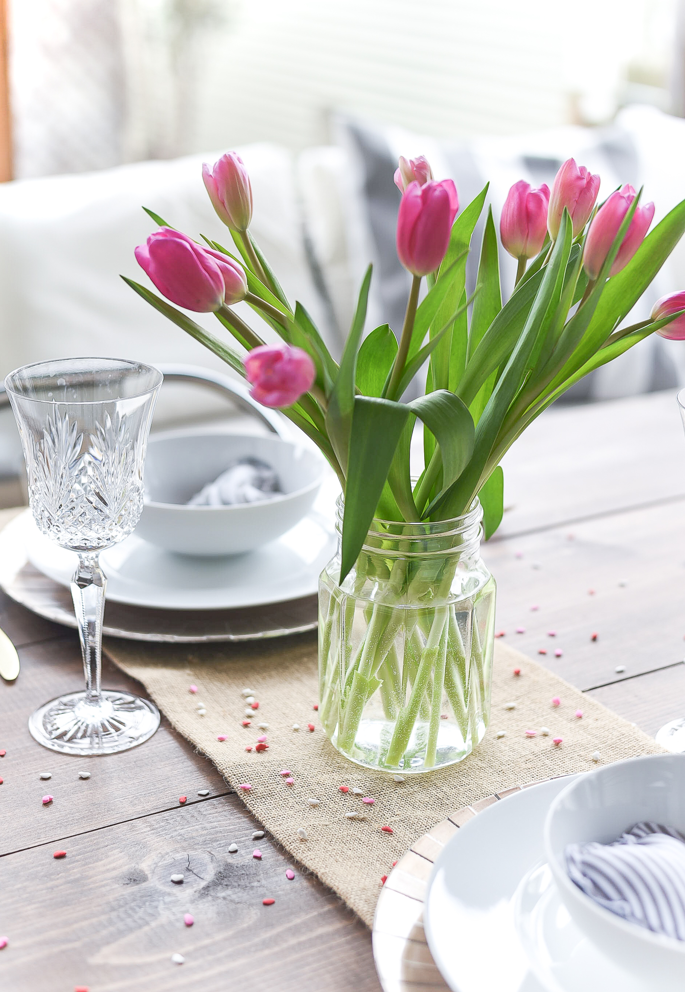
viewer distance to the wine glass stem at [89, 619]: 31.3in
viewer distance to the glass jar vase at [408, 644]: 29.2in
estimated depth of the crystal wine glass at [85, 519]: 30.9in
